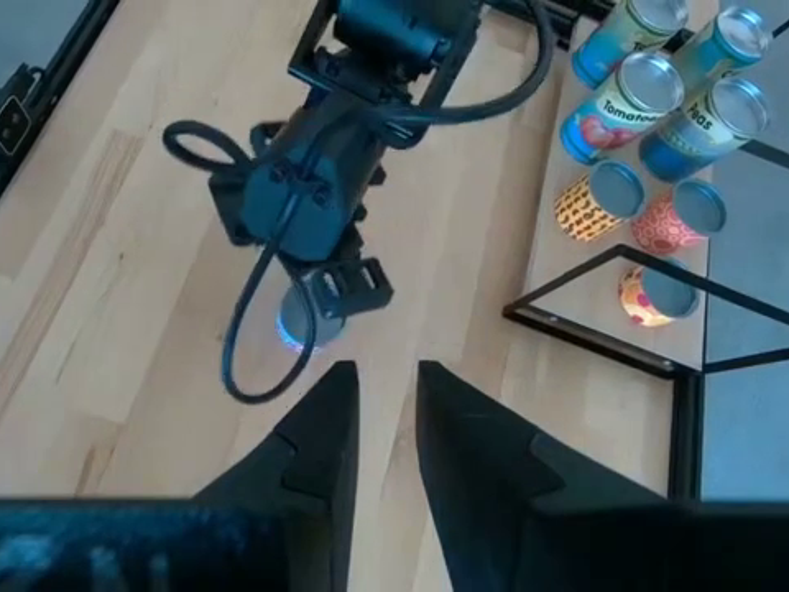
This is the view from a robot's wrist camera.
Operator: width of the blue can at 724,115?
1. 0.036 m
2. 0.065 m
Robot: 2. 0.065 m
Operator: width of the red-labelled can at 682,219?
1. 0.038 m
2. 0.059 m
Robot: 2. 0.059 m
Operator: The red-labelled can at 682,219 — depth?
1. 0.256 m
2. 0.519 m
Robot: 2. 0.519 m
